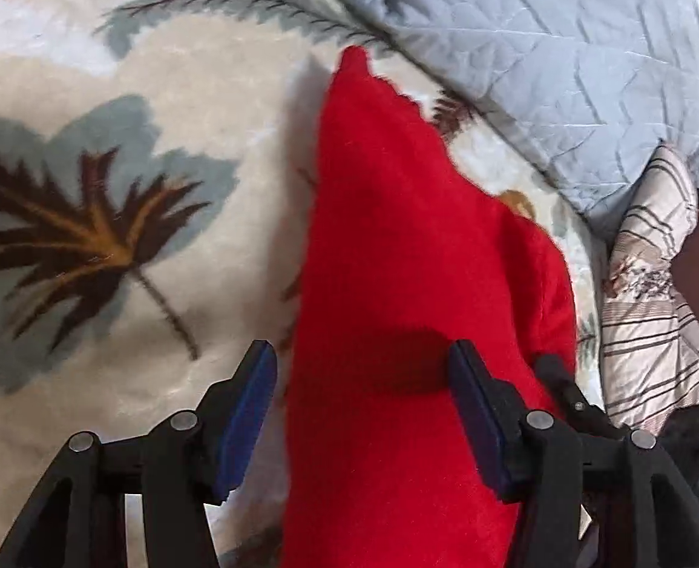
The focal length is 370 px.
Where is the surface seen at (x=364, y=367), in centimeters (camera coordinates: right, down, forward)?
(0.5, 2.9, 12.9)

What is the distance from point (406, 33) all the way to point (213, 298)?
0.778ft

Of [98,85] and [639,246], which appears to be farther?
[639,246]

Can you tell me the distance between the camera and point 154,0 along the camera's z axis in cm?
14.4

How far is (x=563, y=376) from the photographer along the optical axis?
0.590 feet

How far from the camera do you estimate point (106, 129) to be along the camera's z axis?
0.418ft

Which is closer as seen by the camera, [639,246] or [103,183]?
[103,183]

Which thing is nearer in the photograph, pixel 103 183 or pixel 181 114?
pixel 103 183

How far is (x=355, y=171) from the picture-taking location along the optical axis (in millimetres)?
158

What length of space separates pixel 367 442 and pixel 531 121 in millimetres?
322

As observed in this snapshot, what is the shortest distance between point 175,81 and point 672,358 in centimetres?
63.6

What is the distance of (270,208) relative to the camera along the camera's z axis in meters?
0.173

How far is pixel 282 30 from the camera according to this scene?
0.195m

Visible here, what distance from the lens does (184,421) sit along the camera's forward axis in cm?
7.7

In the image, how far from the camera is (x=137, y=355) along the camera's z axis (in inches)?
4.90

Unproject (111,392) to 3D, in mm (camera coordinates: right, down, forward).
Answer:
(-88, 42, 114)

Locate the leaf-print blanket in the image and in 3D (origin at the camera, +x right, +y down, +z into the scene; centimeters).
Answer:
[77, 231], at (-10.7, -1.8, 11.7)

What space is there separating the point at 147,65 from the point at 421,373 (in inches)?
7.36
